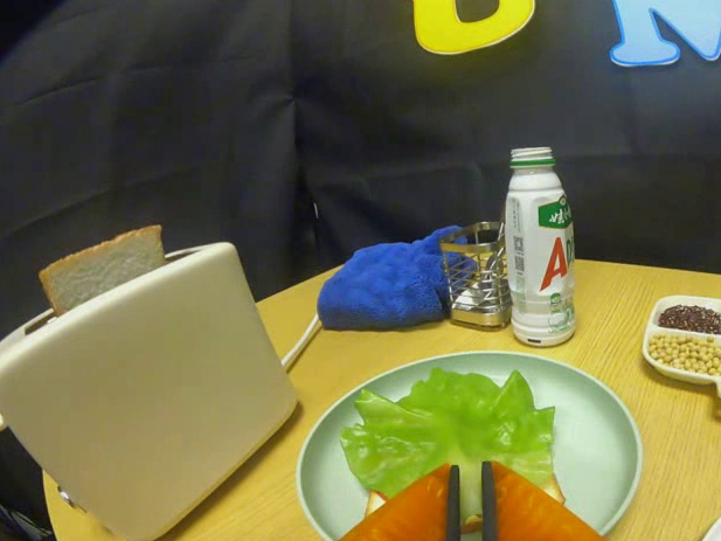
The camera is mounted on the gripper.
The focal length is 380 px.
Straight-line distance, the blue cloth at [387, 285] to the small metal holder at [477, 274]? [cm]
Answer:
Around 11 centimetres
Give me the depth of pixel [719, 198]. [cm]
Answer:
Around 36 centimetres
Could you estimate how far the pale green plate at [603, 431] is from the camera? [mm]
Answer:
Around 175 millimetres
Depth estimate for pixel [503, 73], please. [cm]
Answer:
Around 58 centimetres
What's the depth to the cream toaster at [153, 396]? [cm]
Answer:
Around 20 centimetres
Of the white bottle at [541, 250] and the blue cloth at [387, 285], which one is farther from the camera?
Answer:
The blue cloth
